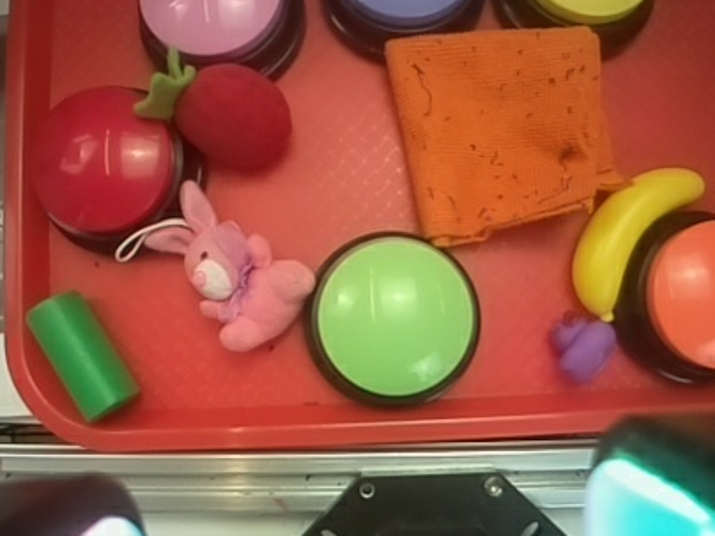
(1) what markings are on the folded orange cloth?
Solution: small dark specks and squiggles
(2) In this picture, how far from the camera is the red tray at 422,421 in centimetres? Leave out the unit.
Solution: 28.5
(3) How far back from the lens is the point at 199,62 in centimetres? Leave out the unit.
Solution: 30.0
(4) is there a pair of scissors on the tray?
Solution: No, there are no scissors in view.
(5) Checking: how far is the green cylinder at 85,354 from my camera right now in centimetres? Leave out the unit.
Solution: 28.4
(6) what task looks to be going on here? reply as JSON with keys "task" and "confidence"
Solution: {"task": "picking up or sorting small objects on a tray", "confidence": "low"}
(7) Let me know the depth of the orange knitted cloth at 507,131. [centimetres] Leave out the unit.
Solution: 29.5
